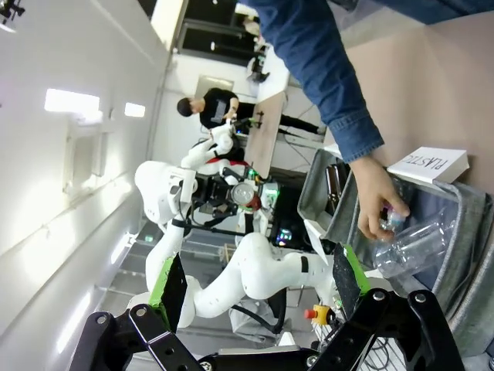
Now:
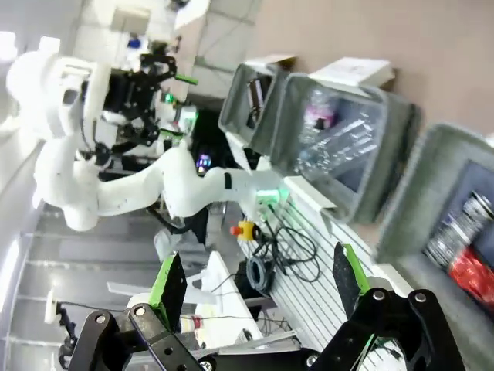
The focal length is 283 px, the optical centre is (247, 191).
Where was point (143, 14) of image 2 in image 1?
[227, 84]
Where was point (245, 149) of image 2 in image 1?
[322, 240]
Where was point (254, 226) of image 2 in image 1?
[329, 310]
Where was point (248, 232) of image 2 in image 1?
[323, 316]
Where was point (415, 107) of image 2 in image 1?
[491, 197]
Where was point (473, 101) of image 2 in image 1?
out of view
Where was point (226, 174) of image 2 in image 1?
[303, 258]
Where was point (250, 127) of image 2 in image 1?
[328, 213]
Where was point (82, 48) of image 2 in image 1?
[167, 116]
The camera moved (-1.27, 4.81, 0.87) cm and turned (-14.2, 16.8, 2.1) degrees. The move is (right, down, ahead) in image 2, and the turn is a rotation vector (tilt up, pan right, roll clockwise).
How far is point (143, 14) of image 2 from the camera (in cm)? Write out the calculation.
Same point in image 1: (227, 84)
Lens distortion: too large to triangulate
Depth ≈ 434.9 cm
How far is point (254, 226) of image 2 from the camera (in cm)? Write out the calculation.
Same point in image 1: (329, 310)
Lens distortion: too large to triangulate
Depth ≈ 108.2 cm
